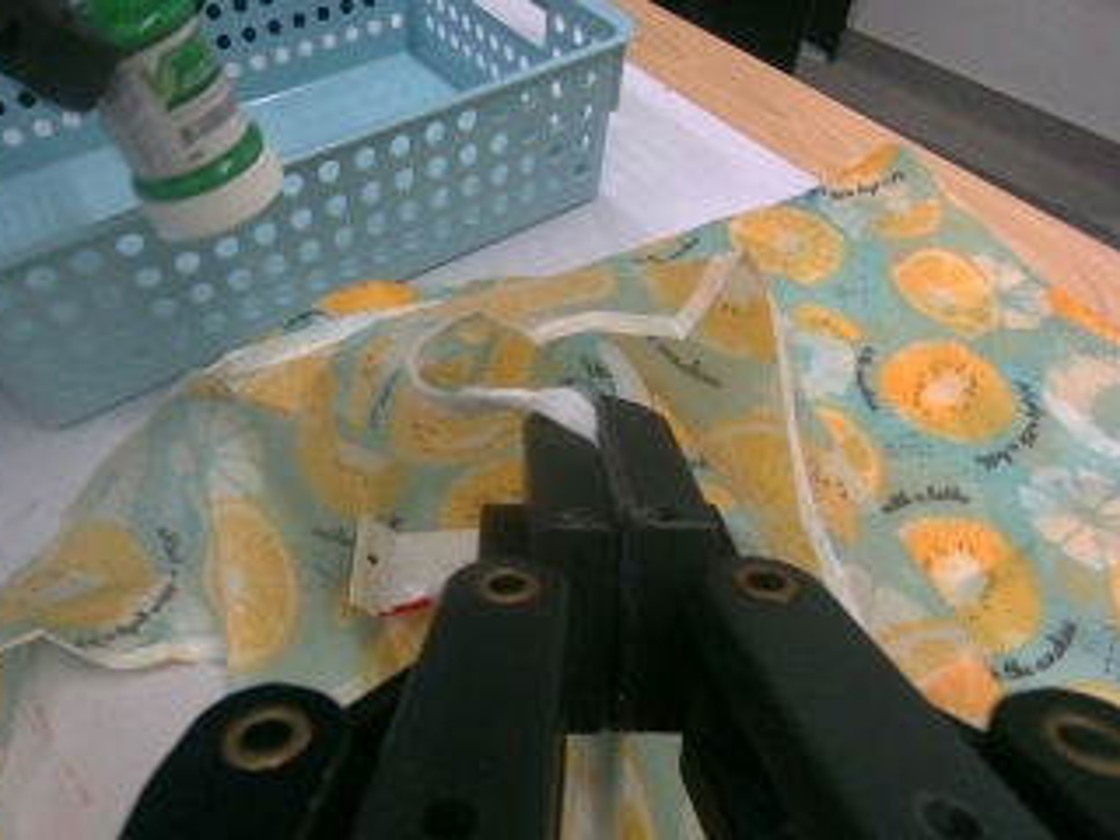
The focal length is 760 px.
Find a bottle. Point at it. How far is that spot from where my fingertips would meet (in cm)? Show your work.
Where the fingertips would meet: pixel (580, 463), depth ≈ 11.2 cm
Bottle: pixel (204, 166), depth ≈ 19.7 cm
Forward = object depth - fingertip depth = 19.7 - 11.2 = 8.5 cm
Right of the fingertips ≈ -9.1 cm
Down from the fingertips ≈ -7.2 cm
Total distance = √(forward² + right² + down²) = √(8.5² + (-9.1)² + (-7.2)²) = 14.4 cm
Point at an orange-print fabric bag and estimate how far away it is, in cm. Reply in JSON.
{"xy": [946, 446], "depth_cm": 27.6}
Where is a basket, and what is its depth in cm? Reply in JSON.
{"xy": [19, 267], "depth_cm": 23.8}
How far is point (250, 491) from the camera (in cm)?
24.0
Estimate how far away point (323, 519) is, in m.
0.245
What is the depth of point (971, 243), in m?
0.339
